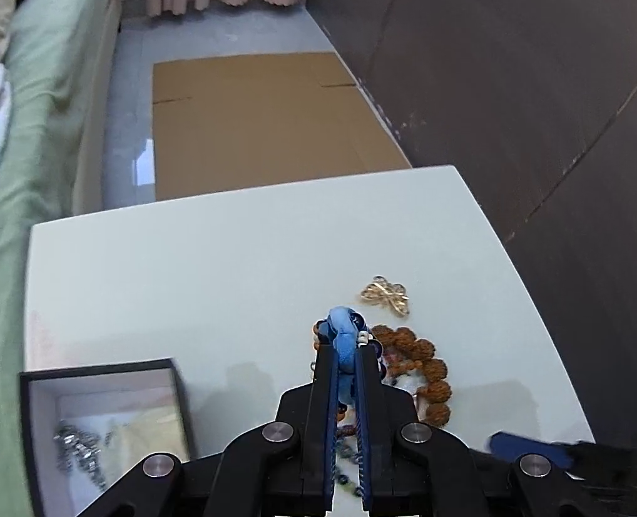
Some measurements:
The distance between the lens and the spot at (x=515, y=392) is 27.8 centimetres.
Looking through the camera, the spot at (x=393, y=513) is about 6.5 centimetres away.
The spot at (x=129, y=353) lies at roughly 24.8 centimetres from the camera.
